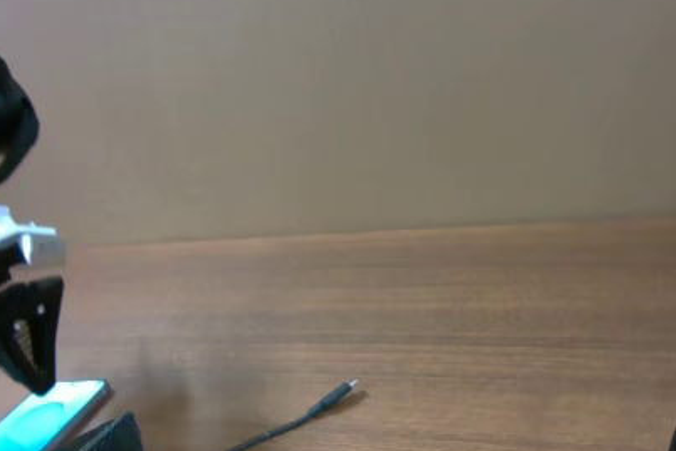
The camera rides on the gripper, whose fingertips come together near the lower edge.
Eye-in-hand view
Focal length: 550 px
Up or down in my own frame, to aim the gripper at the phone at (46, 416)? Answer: Down.
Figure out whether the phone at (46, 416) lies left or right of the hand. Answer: Left.
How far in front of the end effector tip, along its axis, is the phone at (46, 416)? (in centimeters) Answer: 25.1 cm.
